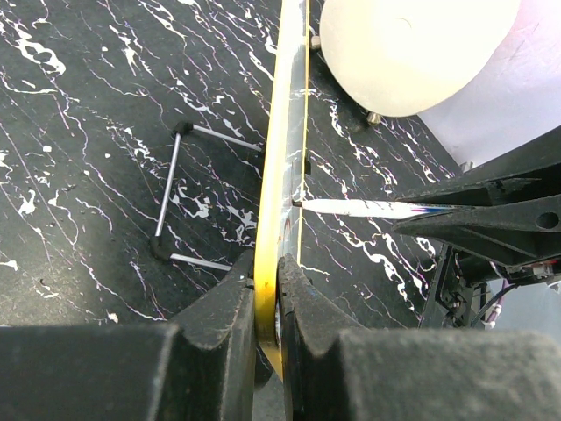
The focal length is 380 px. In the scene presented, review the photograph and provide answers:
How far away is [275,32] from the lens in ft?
1.899

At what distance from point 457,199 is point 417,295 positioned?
35.0cm

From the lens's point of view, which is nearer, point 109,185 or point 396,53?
point 109,185

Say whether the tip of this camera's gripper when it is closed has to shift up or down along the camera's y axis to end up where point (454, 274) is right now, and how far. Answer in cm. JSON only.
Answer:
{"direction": "down", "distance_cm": 8.1}

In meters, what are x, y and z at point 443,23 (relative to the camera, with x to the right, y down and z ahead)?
(0.205, -0.236, 0.479)

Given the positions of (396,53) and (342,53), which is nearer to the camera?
(396,53)

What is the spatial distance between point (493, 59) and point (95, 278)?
0.715 metres

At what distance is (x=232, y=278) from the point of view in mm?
111

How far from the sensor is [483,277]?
1.903 ft

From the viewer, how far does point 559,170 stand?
192 millimetres

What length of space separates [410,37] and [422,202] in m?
0.370

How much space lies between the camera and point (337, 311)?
0.088m

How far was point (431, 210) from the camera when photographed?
22.7cm

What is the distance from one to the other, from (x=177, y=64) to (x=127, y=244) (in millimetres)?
228

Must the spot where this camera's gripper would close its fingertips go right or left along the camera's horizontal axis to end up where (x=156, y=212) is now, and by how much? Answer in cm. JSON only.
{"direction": "left", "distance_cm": 11.0}

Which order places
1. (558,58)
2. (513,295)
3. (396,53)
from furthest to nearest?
(513,295)
(558,58)
(396,53)

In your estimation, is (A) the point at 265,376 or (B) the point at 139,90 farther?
(B) the point at 139,90

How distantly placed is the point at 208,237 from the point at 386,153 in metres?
0.377

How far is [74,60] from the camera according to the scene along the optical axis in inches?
14.17

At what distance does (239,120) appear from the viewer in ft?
1.509

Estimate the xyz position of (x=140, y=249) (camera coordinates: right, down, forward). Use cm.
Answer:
(-12.3, 3.4, 32.9)

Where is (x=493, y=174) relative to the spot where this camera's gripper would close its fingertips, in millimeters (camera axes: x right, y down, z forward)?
(121, -38, 57)

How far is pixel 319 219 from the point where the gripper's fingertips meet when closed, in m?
0.334

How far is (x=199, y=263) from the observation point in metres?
0.356

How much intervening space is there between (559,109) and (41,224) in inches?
31.73

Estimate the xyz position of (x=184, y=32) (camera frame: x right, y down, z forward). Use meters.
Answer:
(-0.118, -0.218, 0.462)

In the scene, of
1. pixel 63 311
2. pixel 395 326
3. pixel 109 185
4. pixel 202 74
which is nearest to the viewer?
pixel 63 311
